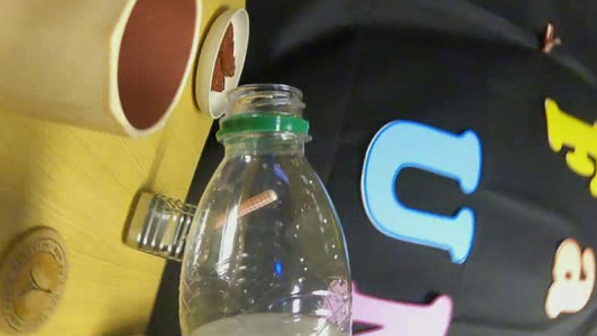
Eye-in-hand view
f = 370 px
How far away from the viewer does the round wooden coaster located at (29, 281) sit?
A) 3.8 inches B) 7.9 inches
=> B
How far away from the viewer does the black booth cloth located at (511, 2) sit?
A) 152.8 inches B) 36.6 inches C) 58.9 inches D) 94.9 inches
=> B
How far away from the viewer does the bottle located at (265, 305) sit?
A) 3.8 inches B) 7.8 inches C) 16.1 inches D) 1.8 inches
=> A
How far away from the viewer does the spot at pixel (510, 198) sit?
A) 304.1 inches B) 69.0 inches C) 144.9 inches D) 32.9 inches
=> D
